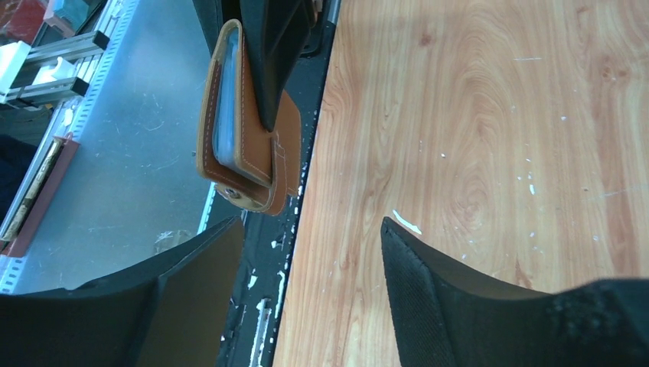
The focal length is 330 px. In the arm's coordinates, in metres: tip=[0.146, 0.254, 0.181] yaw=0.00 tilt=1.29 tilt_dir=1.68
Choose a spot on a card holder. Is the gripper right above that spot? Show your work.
Card holder: pixel (246, 156)
Going straight down, the gripper lands at: (381, 274)
Error right in the image ~ -0.024 m
Error up in the image ~ 0.031 m
Image right, in the arm's axes = (cos(yaw), sin(yaw)) = (cos(0.00), sin(0.00)) = (1.000, 0.000)
Image up, in the arm's axes = (-sin(yaw), cos(yaw)) = (0.000, 1.000)
Move = error right * image right + error up * image up = -0.024 * (1.000, 0.000) + 0.031 * (0.000, 1.000) = (-0.024, 0.031) m
Target = tip + move = (0.146, 0.254) + (-0.024, 0.031) = (0.122, 0.285) m
Distance to move = sqrt((-0.024)**2 + 0.031**2) = 0.039 m
Lined up (within 0.02 m)? 0.039 >= 0.02, so no
